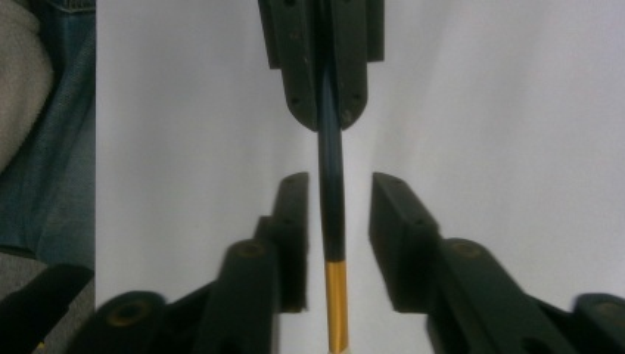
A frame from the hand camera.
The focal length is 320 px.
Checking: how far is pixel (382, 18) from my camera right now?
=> Approx. 9.5 cm.
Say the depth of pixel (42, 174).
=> Approx. 24.7 cm.
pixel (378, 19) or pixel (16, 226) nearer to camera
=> Pixel (378, 19).
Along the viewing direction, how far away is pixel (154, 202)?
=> Approx. 18.7 cm.
